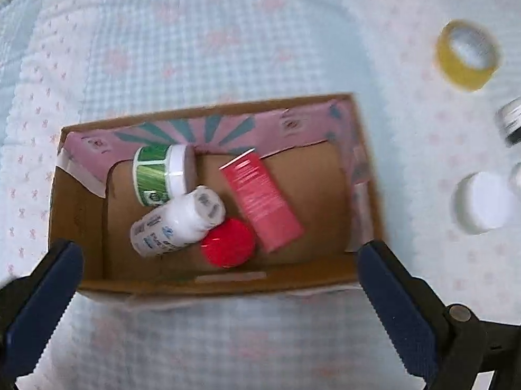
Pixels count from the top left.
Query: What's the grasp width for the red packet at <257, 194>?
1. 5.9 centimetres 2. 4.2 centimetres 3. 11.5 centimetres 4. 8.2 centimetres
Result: 2
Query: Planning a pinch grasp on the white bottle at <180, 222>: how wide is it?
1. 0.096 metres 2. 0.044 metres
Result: 2
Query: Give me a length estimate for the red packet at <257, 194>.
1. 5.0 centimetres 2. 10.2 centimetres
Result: 2
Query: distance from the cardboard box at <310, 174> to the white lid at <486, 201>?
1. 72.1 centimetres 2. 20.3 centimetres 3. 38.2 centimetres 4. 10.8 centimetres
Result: 2
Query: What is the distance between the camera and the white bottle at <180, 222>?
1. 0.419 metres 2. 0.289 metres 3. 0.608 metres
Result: 2
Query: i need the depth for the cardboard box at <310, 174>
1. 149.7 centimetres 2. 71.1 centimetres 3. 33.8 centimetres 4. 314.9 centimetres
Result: 3
